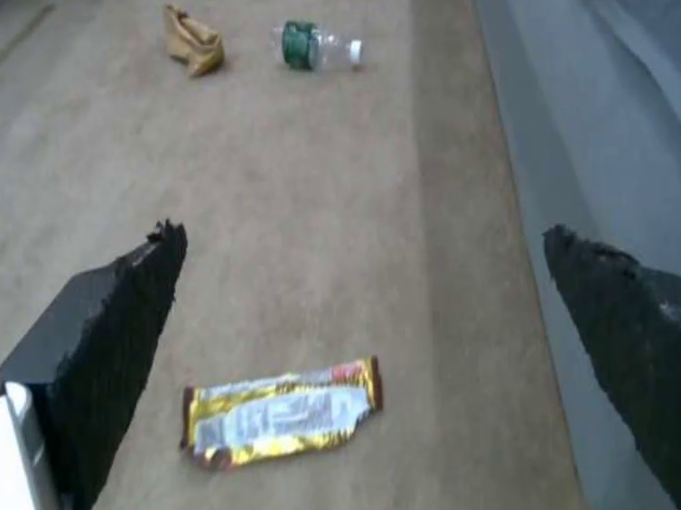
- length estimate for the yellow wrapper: 204 millimeters
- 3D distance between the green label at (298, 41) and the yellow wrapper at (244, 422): 546 millimeters
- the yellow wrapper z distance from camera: 439 millimeters
